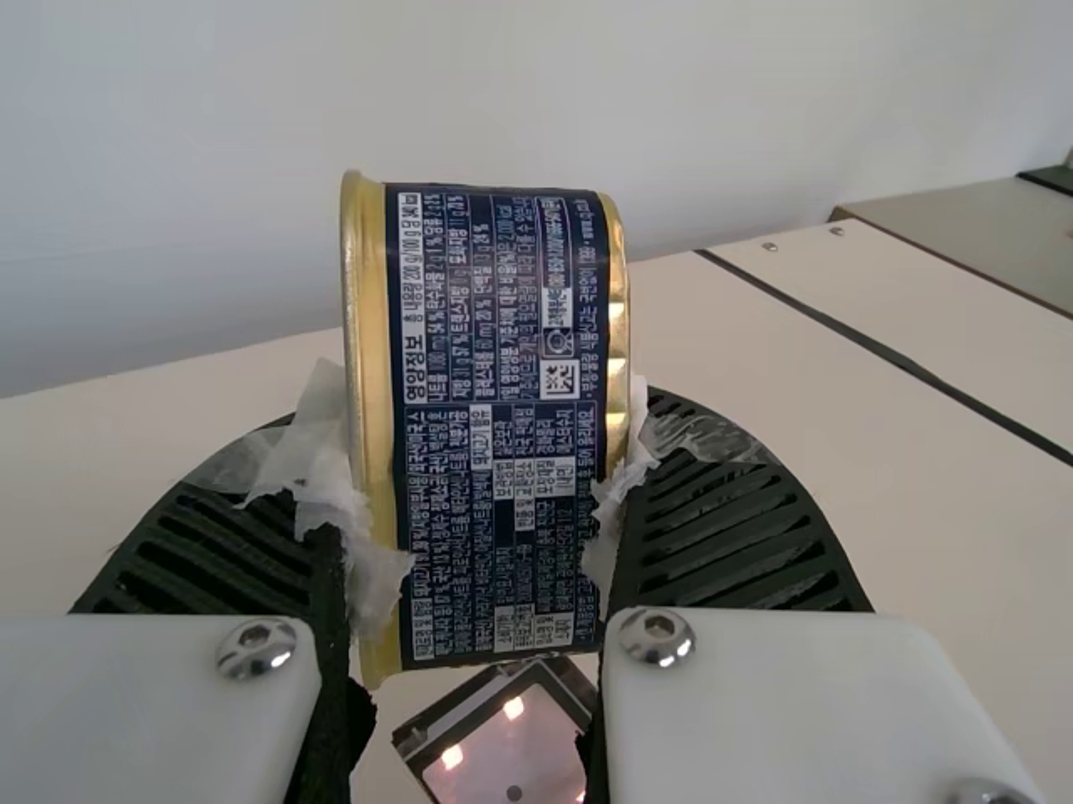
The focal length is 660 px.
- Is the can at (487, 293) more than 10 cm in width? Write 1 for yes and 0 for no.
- 0
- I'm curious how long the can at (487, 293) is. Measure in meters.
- I make the can at (487, 293) about 0.079 m.
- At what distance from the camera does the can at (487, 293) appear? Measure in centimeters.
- Maybe 10.3 cm.
